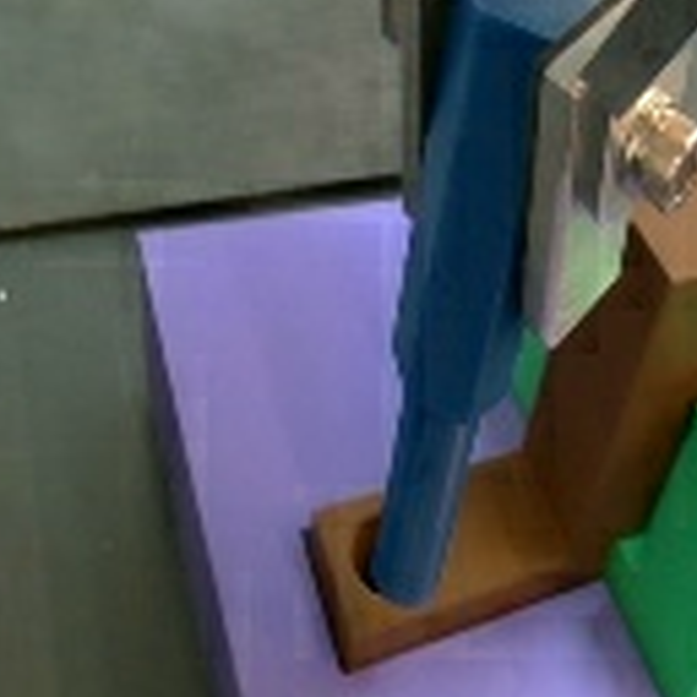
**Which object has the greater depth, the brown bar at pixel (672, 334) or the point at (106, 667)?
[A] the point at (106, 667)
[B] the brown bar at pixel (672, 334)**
A

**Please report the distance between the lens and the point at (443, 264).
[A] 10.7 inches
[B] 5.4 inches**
B

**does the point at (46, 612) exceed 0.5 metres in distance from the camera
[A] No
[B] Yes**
A

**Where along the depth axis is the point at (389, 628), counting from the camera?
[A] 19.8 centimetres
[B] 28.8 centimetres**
A

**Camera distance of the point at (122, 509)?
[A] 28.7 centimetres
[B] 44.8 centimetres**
A

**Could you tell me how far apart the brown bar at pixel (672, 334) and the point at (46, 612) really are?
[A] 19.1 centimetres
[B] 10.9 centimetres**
A

